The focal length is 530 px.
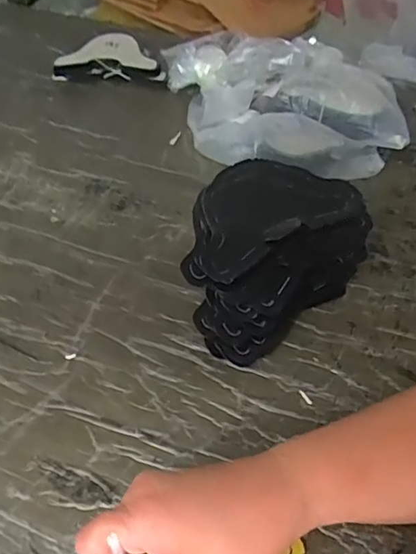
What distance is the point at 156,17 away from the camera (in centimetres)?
79.8

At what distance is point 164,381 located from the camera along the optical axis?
430 mm

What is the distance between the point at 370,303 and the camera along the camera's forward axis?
0.48 metres

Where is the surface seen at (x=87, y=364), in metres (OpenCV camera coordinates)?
(-0.102, 0.074, 0.437)

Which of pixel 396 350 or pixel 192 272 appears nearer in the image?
pixel 192 272

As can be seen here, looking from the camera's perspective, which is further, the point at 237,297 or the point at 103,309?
the point at 103,309

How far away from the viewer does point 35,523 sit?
0.36 meters

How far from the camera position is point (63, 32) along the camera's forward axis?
30.04 inches

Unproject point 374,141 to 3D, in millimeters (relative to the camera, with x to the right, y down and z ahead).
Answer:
(176, -144, 575)

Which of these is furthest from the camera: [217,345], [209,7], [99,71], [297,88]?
[209,7]

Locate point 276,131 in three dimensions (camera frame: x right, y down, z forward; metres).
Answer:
(0.073, -0.156, 0.578)

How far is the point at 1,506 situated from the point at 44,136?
1.393 ft

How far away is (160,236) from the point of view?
53.4cm

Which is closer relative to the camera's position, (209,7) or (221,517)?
(221,517)

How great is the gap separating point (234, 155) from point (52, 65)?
0.991 feet

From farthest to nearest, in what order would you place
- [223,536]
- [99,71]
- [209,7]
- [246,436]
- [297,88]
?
[209,7] > [99,71] > [297,88] > [246,436] > [223,536]

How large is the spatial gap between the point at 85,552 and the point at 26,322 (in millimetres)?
247

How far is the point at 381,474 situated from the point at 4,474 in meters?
0.26

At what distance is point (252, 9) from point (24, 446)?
2.307 feet

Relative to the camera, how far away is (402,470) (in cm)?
29.6

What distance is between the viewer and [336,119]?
22.73 inches

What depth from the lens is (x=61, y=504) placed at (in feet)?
1.20

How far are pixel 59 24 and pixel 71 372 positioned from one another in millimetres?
563
